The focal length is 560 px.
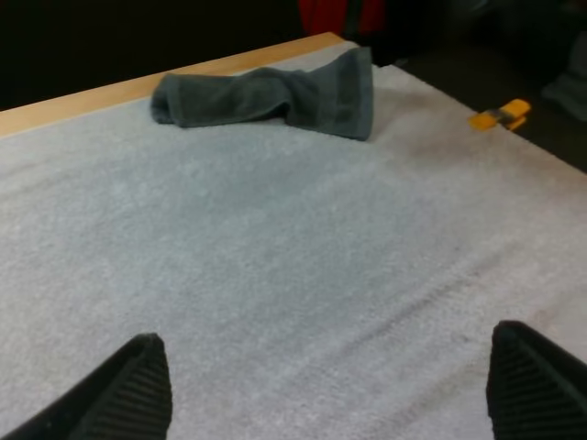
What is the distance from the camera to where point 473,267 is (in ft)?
1.748

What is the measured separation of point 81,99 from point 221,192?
24.7 cm

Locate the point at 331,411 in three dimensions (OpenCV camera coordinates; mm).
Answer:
(19, 131, 405)

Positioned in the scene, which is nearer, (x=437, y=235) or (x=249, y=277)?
(x=249, y=277)

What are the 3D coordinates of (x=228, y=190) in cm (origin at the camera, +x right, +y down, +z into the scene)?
(-8.0, -4.2, 58.5)

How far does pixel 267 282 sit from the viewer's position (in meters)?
0.493

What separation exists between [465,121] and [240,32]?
1.453ft

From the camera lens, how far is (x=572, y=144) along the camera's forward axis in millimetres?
1157

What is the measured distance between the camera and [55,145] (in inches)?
24.09

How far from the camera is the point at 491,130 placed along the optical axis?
0.731m

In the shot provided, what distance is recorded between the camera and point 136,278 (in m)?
0.483

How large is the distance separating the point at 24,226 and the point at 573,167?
0.612m

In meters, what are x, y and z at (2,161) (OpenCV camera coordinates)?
(-0.314, -0.071, 0.583)

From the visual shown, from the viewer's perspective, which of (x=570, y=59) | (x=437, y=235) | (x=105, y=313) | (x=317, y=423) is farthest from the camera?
(x=570, y=59)

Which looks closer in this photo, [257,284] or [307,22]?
[257,284]

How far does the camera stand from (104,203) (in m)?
0.550

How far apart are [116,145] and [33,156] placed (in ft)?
0.275

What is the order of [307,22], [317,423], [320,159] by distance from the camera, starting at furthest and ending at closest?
[307,22] > [320,159] > [317,423]

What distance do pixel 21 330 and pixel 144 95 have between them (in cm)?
36.8

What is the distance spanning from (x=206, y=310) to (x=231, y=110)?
0.986 ft

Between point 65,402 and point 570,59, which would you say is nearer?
point 65,402

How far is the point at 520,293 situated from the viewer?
1.681 feet

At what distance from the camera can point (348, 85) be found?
718mm
